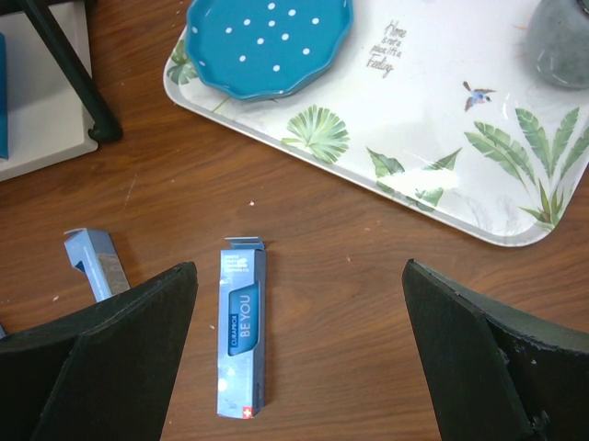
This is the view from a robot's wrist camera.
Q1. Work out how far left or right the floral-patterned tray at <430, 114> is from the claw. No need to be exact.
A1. 13 cm to the right

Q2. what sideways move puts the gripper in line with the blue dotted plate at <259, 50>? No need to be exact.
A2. 5 cm to the left

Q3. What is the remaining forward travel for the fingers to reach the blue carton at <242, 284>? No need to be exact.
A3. 10 cm

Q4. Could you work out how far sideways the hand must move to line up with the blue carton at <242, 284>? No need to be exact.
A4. 6 cm to the left

